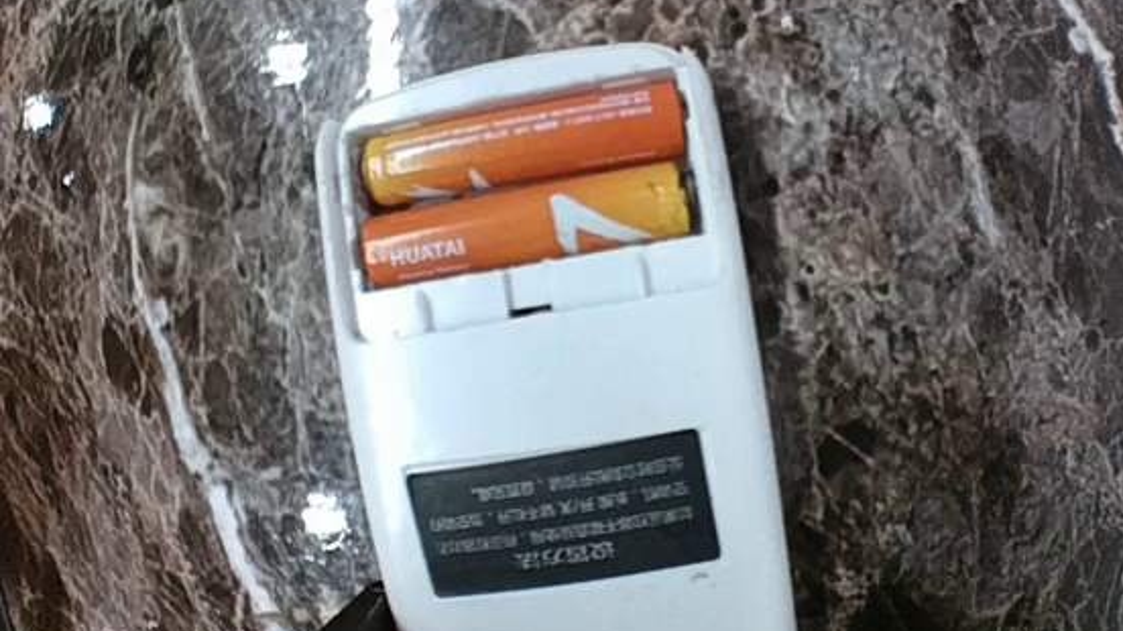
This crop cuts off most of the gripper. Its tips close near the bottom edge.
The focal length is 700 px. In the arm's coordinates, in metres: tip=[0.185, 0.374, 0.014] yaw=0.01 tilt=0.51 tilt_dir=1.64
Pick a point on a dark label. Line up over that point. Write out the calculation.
Dark label: pixel (613, 511)
Going straight down, the gripper lands at: (634, 625)
Gap right in the picture ≈ -0.002 m
Gap up in the picture ≈ 0.022 m
Picture right, in the arm's axes = (cos(yaw), sin(yaw)) = (cos(0.01), sin(0.01)) = (1.000, 0.010)
Picture up, in the arm's axes = (-sin(yaw), cos(yaw)) = (-0.010, 1.000)
Move = gap right · picture right + gap up · picture up = -0.002 · (1.000, 0.010) + 0.022 · (-0.010, 1.000) = (-0.002, 0.022) m
New position = tip + move = (0.185, 0.374) + (-0.002, 0.022) = (0.183, 0.396) m
Distance to move = √((-0.002)² + 0.022²) = 0.022 m
Lined up before moving (within 0.02 m)? 0.022 ≥ 0.02, so no
